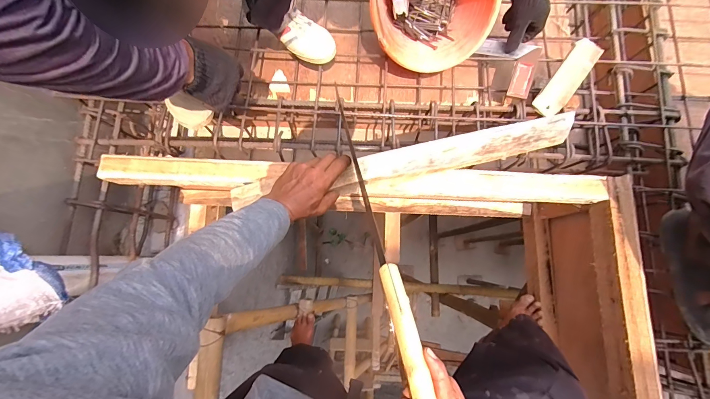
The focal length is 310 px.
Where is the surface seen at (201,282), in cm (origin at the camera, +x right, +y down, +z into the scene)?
(-14.8, 8.1, 30.0)

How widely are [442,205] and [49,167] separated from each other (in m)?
0.92

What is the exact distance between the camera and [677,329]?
2.180 ft

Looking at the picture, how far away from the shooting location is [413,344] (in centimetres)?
29.8

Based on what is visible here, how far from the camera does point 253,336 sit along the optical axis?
1.50m

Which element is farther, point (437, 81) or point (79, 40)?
point (437, 81)

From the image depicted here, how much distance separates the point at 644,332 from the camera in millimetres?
546

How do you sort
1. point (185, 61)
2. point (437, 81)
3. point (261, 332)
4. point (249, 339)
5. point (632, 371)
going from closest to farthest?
point (185, 61) → point (632, 371) → point (437, 81) → point (249, 339) → point (261, 332)

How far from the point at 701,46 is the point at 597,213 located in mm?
586

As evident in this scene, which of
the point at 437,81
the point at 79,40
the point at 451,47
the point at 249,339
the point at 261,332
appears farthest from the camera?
the point at 261,332

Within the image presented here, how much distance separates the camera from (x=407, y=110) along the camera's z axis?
70.2 centimetres

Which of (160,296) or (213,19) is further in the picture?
(213,19)

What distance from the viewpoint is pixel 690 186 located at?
0.46 metres

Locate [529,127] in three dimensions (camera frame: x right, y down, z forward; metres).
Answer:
(0.312, -0.129, 0.554)

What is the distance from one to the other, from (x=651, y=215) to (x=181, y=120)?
3.477 feet

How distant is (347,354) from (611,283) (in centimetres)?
142.8

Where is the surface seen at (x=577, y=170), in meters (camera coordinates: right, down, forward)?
(0.540, -0.071, 0.751)

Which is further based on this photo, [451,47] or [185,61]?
[451,47]

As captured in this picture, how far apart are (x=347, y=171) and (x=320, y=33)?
0.37 meters

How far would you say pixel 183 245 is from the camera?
308 millimetres

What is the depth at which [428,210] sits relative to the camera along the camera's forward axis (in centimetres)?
87.4

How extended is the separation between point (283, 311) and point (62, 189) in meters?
0.75

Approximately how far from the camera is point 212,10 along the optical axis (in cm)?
80.1
